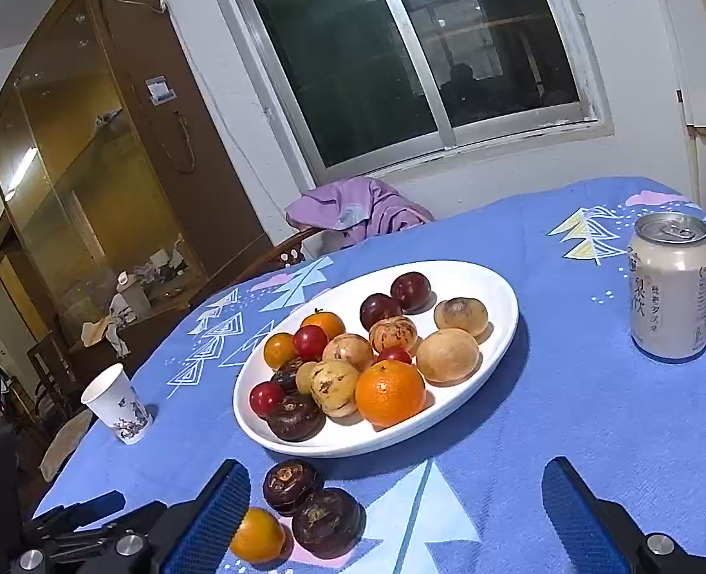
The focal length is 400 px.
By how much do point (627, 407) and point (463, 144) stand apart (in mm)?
1338

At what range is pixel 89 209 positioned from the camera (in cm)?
142.8

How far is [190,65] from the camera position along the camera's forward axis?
135.3 centimetres

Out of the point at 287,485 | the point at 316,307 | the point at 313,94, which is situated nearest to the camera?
the point at 287,485

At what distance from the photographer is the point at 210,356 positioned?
1.766 feet

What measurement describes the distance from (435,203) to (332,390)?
123.9cm

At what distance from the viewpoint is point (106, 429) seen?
1.574ft

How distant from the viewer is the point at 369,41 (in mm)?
1309

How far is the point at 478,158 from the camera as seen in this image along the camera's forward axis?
128.8 centimetres

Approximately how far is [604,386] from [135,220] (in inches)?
62.60

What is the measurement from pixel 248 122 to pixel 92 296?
1.15m

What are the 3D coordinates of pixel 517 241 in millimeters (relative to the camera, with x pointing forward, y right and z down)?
(450, 196, -59)

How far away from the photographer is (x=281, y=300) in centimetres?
59.4

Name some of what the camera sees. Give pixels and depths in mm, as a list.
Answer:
- small orange fruit (259, 535): 200 mm
- white oval plate (499, 289): 322 mm
- drink can (672, 296): 186 mm
- paper cup (117, 405): 401 mm

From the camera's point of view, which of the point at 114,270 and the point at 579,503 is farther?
the point at 114,270

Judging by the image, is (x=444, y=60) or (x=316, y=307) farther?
(x=444, y=60)

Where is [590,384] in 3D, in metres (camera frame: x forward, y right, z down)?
(0.227, 0.160, 0.062)

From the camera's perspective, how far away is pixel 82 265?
64.12 inches
